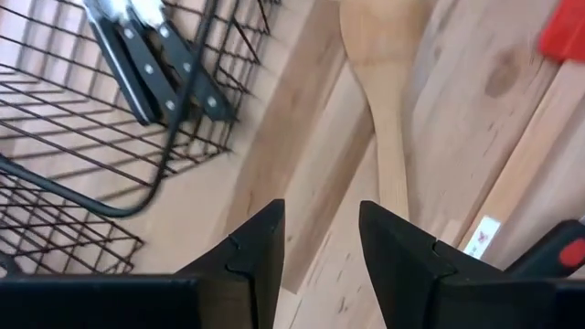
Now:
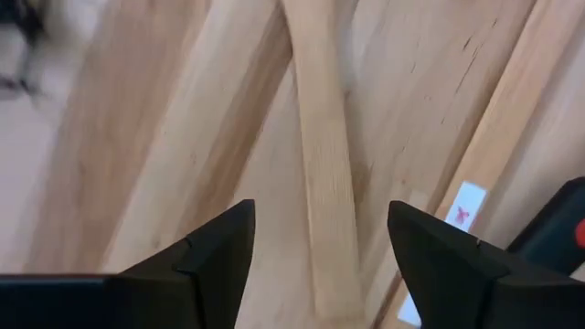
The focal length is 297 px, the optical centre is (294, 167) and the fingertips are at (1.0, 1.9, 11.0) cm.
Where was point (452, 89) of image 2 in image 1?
[480, 154]
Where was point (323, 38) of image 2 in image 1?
[393, 121]
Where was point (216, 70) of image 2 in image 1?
[328, 141]
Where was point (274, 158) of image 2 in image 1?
[361, 194]
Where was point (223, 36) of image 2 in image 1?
[333, 120]
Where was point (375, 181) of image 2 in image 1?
[425, 211]
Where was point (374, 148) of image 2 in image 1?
[425, 190]
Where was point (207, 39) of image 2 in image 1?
[323, 123]
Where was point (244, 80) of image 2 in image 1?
[345, 147]
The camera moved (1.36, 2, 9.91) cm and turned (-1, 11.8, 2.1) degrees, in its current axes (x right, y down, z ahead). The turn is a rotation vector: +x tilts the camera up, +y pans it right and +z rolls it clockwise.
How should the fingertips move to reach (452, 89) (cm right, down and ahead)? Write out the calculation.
Same point in image 1: (480, 154)
Lens distortion: small
With the camera's turn undone = (480, 154) rotated by (1, -11.8, -2.1) degrees = (403, 145)
Parallax in y = 145 − 89 = 56 px
Pixels from centre = 145 − 167 = -22 px
Depth = (focal length × move down − pixels from centre × move ahead) ÷ parallax = (297 × 2 − (-22) × 9.91) ÷ 56 = (594 − (-218.02)) ÷ 56 = 812.02 ÷ 56 = 14.5 cm
Right of the camera = (x − centre x) × depth ÷ focal length = (452 − 294) × 14.5 ÷ 297 = 7.7 cm
Down from the camera = (y − centre y) × depth ÷ focal length = (89 − 167) × 14.5 ÷ 297 = -3.8 cm
From the fingertips = (right, down, depth) − fingertips = (7.7, -3.8, 14.5) − (1.0, 1.9, 11.0) = (6.7, -5.7, 3.5) cm
Between the fingers? no
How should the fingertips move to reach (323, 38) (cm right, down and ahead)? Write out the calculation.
Same point in image 1: (393, 121)
Lens distortion: small
With the camera's turn undone = (393, 121) rotated by (1, -11.8, -2.1) degrees = (327, 115)
Parallax in y = 115 − 38 = 77 px
Pixels from centre = 115 − 167 = -52 px
Depth = (focal length × move down − pixels from centre × move ahead) ÷ parallax = (297 × 2 − (-52) × 9.91) ÷ 77 = (594 − (-515.32)) ÷ 77 = 1109.32 ÷ 77 = 14.4 cm
Right of the camera = (x − centre x) × depth ÷ focal length = (323 − 294) × 14.4 ÷ 297 = 1.4 cm
Down from the camera = (y − centre y) × depth ÷ focal length = (38 − 167) × 14.4 ÷ 297 = -6.3 cm
From the fingertips = (right, down, depth) − fingertips = (1.4, -6.3, 14.4) − (1.0, 1.9, 11.0) = (0.4, -8.2, 3.4) cm
Between the fingers? no
